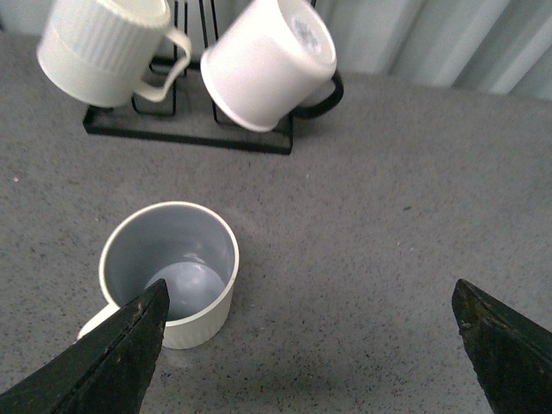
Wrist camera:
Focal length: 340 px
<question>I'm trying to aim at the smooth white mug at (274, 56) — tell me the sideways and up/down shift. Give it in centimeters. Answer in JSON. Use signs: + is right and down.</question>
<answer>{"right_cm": -1.0, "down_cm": -4.1}</answer>
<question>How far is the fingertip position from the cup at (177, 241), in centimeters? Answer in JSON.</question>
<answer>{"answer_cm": 19.8}</answer>
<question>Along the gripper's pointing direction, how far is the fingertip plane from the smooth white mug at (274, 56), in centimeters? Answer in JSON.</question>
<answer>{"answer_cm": 21.0}</answer>
